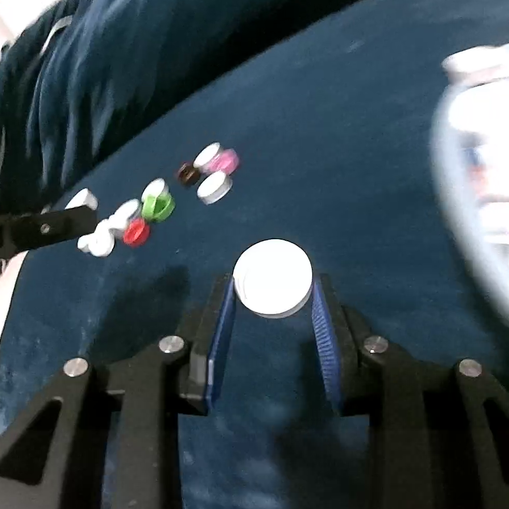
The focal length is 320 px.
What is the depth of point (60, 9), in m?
0.451
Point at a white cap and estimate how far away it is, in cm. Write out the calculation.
Position in the image: (272, 275)
Edge pixels: (233, 278), (312, 278)
Size in pixels = 312 - 233 = 79 px
Physical size ~ 2.9 cm
Depth = focal length * physical size / size in pixels = 320 * 2.9 / 79 = 11.7 cm
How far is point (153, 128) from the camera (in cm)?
50.3
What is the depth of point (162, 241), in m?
0.299
